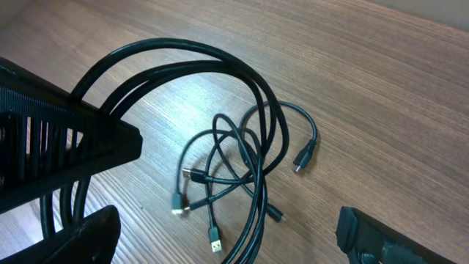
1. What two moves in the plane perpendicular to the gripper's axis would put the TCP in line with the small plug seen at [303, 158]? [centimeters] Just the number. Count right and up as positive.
(+9.7, -9.8)
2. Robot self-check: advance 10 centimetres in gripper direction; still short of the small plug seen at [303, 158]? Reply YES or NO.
YES
